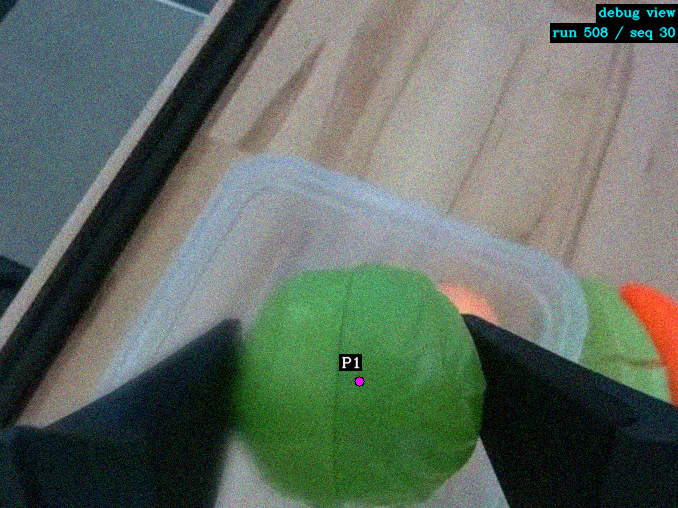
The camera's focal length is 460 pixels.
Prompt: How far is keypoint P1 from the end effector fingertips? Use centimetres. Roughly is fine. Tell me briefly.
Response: 3 centimetres away.

